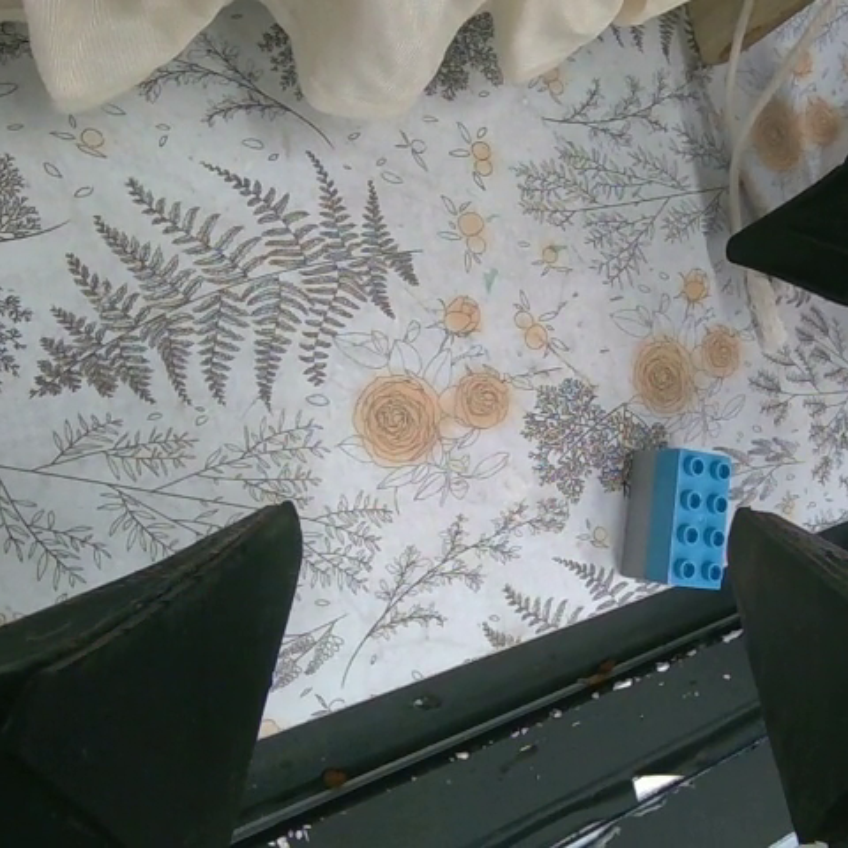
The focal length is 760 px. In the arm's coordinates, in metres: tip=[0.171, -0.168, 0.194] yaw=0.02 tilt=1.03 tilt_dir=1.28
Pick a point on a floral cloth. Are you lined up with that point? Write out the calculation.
Floral cloth: pixel (193, 304)
Where the gripper would land if it went straight down: (313, 510)
Gap right in the image ≈ -0.049 m
Gap up in the image ≈ 0.081 m
Image right, in the arm's axes = (cos(yaw), sin(yaw)) = (cos(0.02), sin(0.02)) = (1.000, 0.020)
Image up, in the arm's axes = (-sin(yaw), cos(yaw)) = (-0.020, 1.000)
Move = gap right × image right + gap up × image up = -0.049 × (1.000, 0.020) + 0.081 × (-0.020, 1.000) = (-0.051, 0.080) m
New position = tip + move = (0.171, -0.168) + (-0.051, 0.080) = (0.120, -0.088) m
Length of the move = √((-0.051)² + 0.080²) = 0.095 m
Lined up (within 0.02 m)? 0.095 ≥ 0.02, so no
